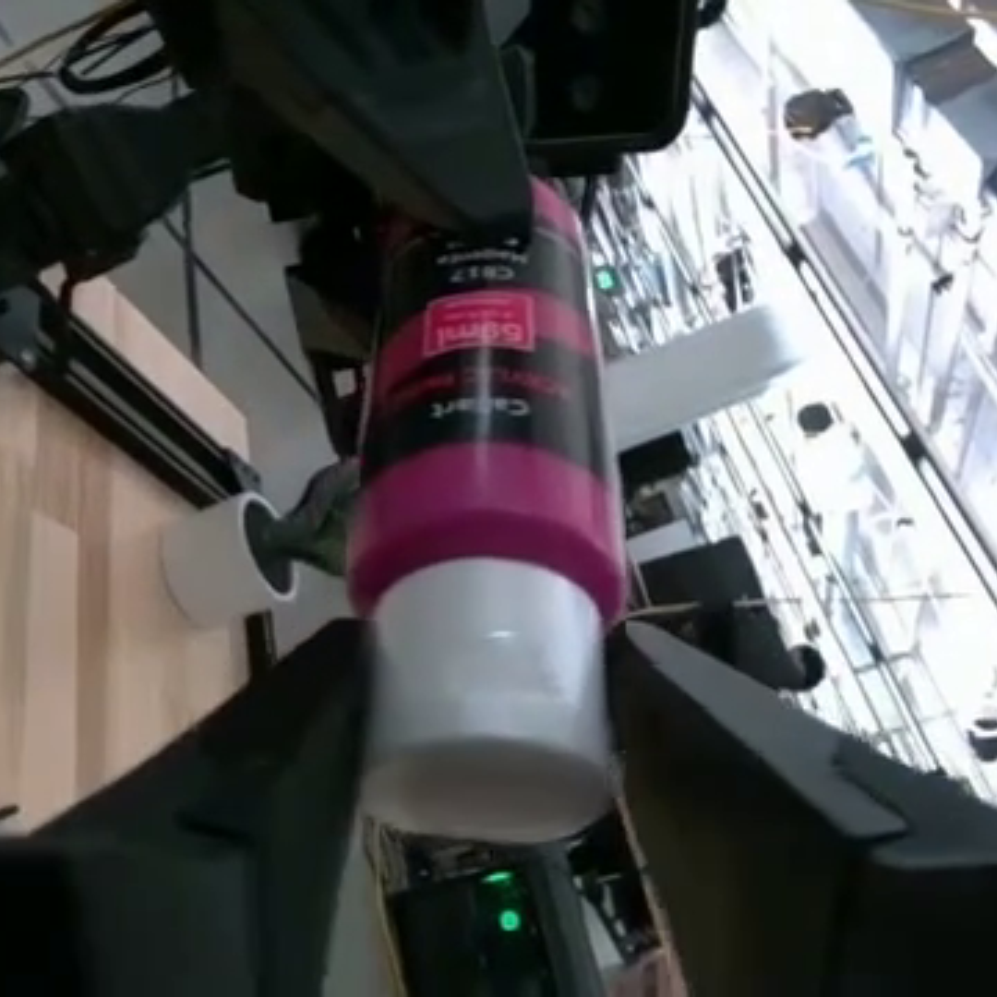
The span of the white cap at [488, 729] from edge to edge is 2.4 cm.
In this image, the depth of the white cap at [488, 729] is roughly 8.7 cm.
